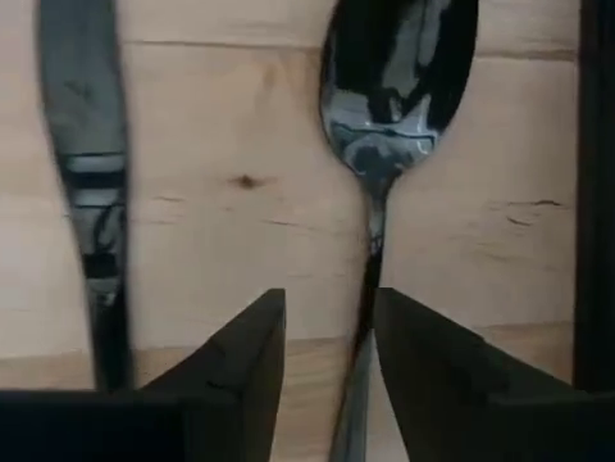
Prompt: Which direction in the image should the knife near x=87, y=167 move to be in line with the gripper? Say right or left.
Response: right

Prompt: Judging by the picture, is the spoon near x=391, y=95 right of the gripper or left of it?
Response: right

Prompt: Against the spoon near x=391, y=95, is the knife near x=87, y=167 down or up in the picture?
Response: down

